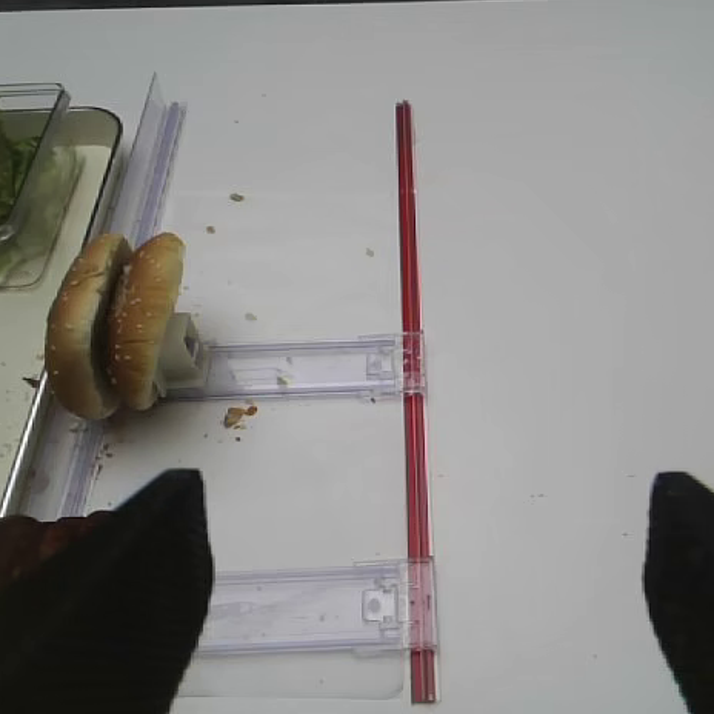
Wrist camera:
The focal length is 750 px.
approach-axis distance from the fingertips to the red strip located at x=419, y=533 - 19.3 cm
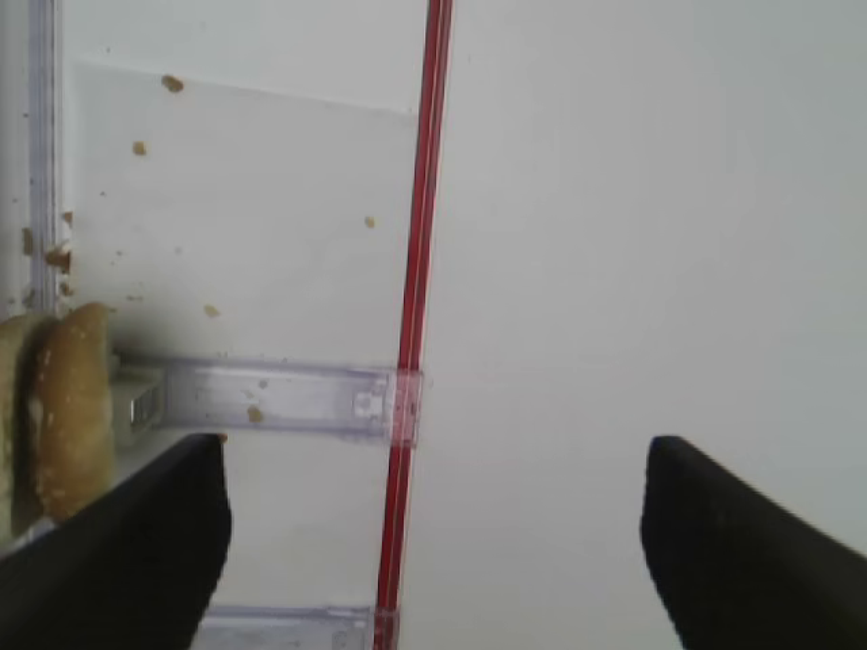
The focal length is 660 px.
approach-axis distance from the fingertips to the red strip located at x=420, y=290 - 19.2 cm
